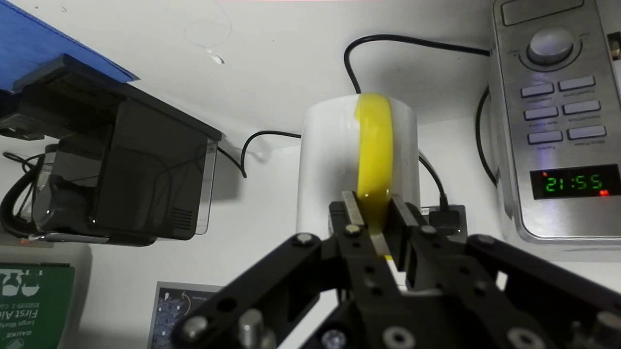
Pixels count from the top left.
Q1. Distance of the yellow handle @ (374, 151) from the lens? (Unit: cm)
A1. approximately 15.9cm

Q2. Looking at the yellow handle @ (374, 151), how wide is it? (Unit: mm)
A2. approximately 16mm

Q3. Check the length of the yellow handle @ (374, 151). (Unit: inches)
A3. approximately 2.8in

